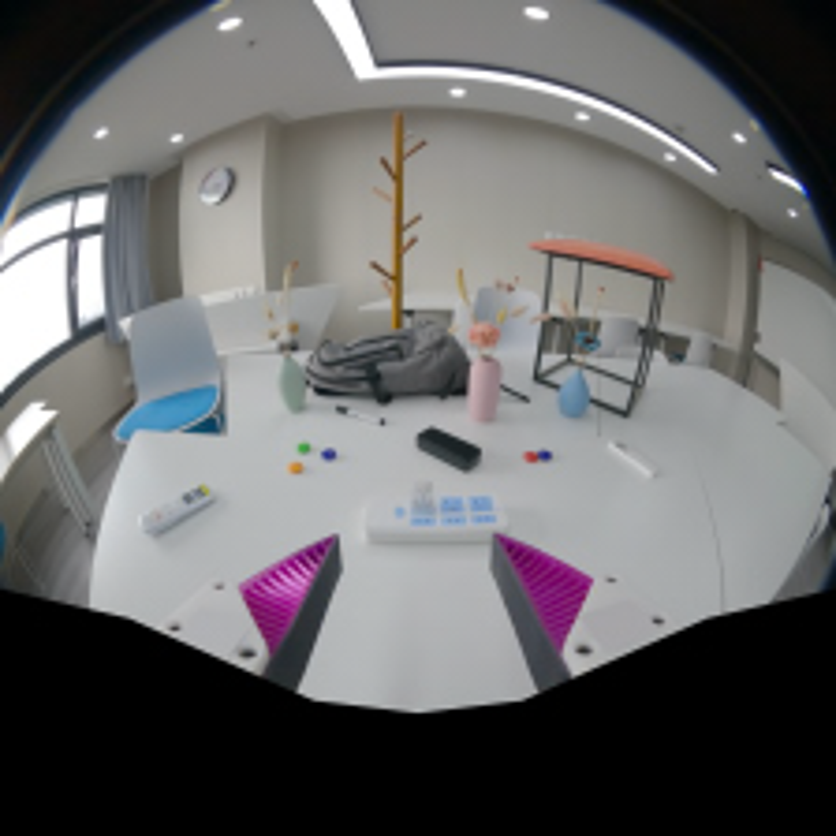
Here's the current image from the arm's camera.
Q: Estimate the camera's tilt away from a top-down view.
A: about 61 deg
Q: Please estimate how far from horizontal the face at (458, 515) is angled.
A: about 2 deg
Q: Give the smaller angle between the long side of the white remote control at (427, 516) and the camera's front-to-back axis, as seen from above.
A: about 90 deg
